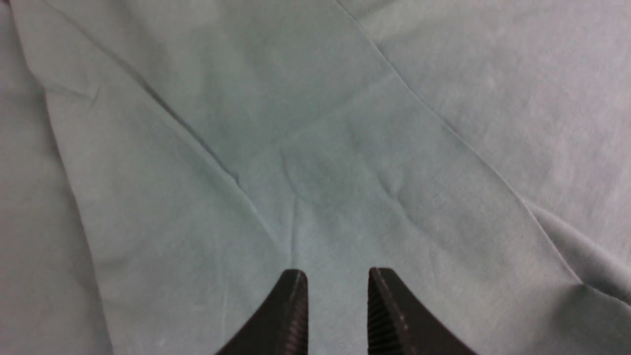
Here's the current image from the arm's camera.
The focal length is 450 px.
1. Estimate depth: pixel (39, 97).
The camera is 0.24 meters from pixel (39, 97).
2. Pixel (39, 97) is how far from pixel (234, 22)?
About 0.11 meters apart.
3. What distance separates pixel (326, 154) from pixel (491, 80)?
About 0.10 meters, straight-line.
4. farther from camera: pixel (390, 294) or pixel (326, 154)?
Pixel (326, 154) is further away.
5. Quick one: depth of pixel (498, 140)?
It's about 0.22 meters away.
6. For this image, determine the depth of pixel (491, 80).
Pixel (491, 80) sits about 0.23 meters away.
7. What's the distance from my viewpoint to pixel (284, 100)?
Close to 0.22 meters.
